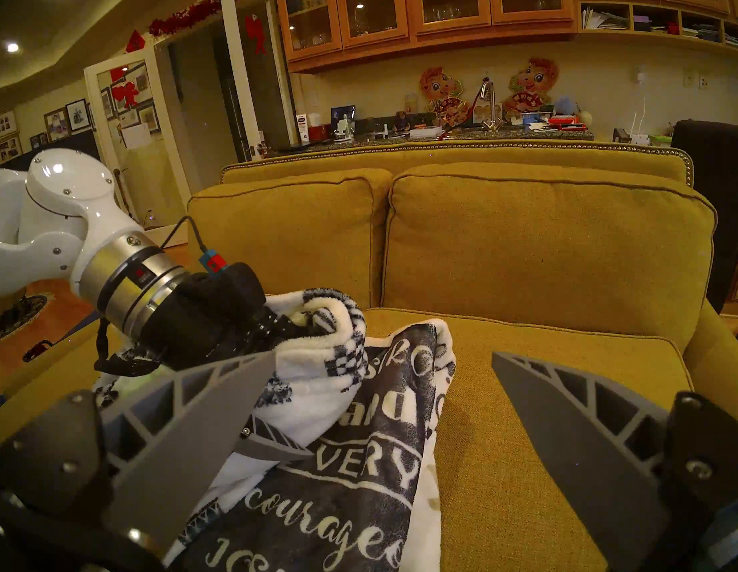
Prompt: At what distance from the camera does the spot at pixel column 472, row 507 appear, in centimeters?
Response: 29.3 cm

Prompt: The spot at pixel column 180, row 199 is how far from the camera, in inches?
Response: 132.5 in

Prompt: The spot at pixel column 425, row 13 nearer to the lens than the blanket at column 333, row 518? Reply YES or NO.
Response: NO

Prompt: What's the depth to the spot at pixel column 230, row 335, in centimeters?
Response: 24.6 cm

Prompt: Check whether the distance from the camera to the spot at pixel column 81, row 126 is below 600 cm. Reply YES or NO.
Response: YES

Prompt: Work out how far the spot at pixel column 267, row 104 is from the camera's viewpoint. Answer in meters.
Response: 2.141 m

